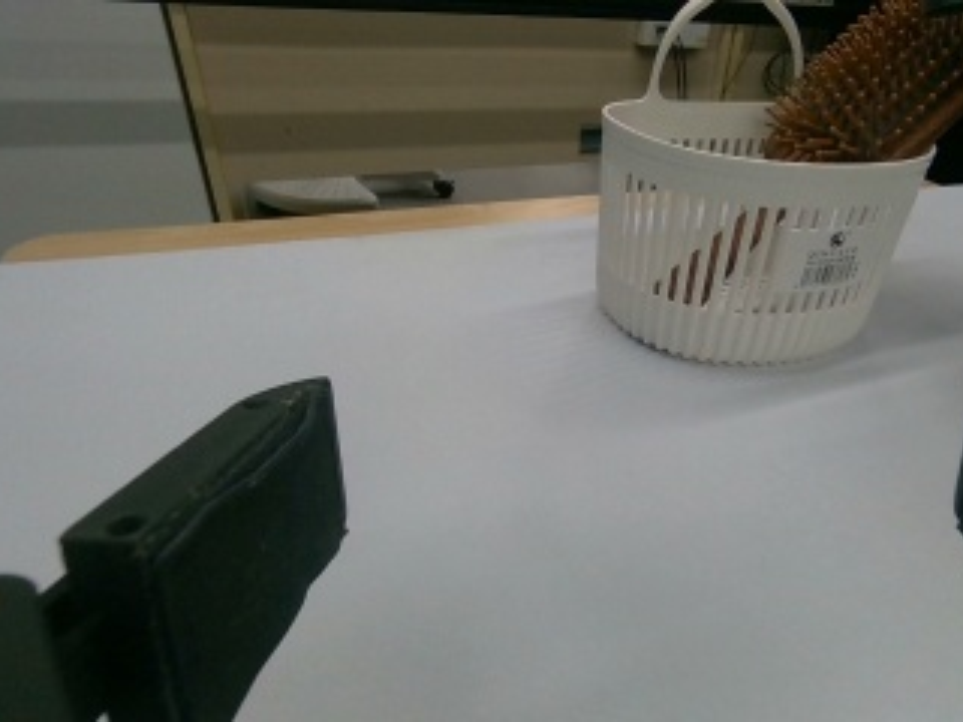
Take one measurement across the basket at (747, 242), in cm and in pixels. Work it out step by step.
True size ≈ 15.7 cm
Edges: (602, 122), (871, 304)
Apparent size = √((871 - 602)² + (304 - 122)²) = 325 px
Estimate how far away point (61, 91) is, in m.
1.09
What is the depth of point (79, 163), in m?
1.15
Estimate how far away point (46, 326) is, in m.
0.30
